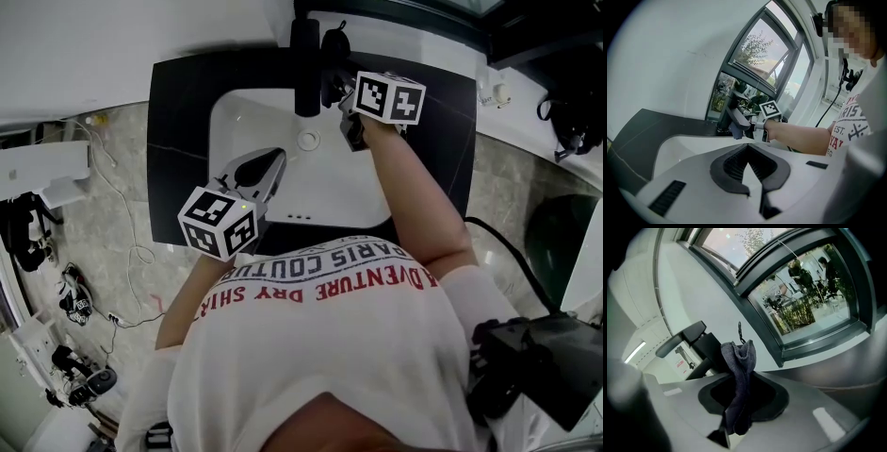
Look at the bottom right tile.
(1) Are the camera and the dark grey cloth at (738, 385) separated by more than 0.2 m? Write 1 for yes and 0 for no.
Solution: 0
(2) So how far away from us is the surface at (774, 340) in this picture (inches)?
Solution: 19.7 in
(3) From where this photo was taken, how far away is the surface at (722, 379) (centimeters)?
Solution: 7.0 cm
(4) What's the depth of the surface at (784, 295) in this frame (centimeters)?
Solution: 35.3 cm
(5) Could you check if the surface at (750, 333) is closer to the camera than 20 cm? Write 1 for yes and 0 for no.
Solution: 0
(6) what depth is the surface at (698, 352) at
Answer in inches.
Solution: 3.5 in
